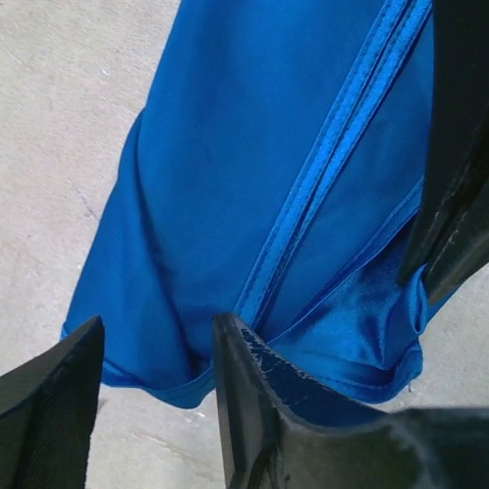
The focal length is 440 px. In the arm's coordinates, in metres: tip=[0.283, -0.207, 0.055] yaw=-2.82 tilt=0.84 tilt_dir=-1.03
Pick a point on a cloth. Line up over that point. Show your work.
Cloth: at (263, 203)
Going straight down, the gripper lands at: (187, 308)
Gap right in the image ≈ 0.031 m
Gap up in the image ≈ 0.043 m
Image right, in the arm's axes = (cos(yaw), sin(yaw)) = (cos(-2.82), sin(-2.82)) = (-0.949, -0.316)
Image up, in the arm's axes = (-sin(yaw), cos(yaw)) = (0.316, -0.949)
Move = gap right × image right + gap up × image up = 0.031 × (-0.949, -0.316) + 0.043 × (0.316, -0.949) = (-0.016, -0.051) m
New position = tip + move = (0.283, -0.207) + (-0.016, -0.051) = (0.267, -0.258) m
Length of the move = √((-0.016)² + (-0.051)²) = 0.053 m
Lined up to begin with (within 0.02 m)? 0.053 ≥ 0.02, so no
